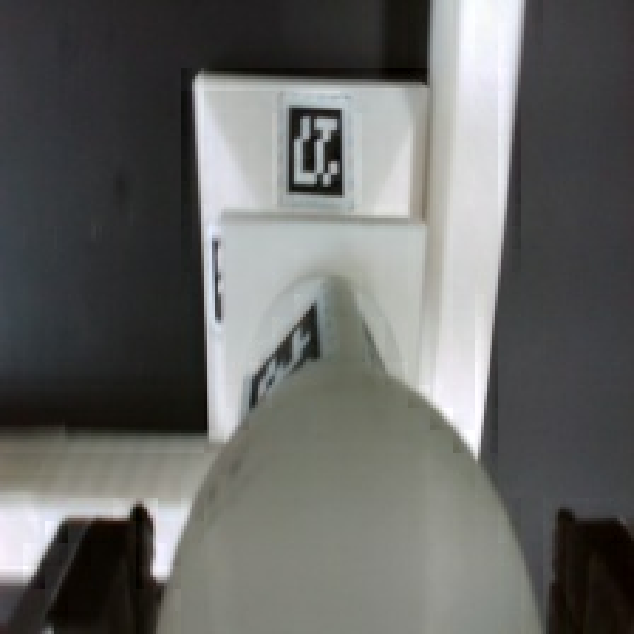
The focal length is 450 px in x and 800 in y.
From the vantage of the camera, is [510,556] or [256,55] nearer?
[510,556]

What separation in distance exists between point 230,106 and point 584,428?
0.179m

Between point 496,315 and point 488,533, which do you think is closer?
point 488,533

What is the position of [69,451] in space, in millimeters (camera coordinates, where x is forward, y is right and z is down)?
(185, -104, 32)

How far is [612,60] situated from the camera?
0.176 m

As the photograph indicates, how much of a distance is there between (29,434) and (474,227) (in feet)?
0.610

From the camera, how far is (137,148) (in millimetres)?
172

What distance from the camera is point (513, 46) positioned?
0.464 ft

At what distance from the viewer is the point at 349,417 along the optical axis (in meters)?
0.061

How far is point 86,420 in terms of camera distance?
0.193m

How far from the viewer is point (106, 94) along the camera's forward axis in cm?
16.7

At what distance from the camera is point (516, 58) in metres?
0.143

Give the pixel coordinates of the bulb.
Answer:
(346, 482)

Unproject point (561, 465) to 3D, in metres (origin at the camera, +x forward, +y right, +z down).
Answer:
(0.214, 0.114, 0.041)

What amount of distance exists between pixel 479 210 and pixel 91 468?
158mm

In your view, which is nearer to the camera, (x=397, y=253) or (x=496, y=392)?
(x=397, y=253)

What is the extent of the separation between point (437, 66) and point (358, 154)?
0.033 m

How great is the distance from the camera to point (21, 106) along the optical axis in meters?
0.166
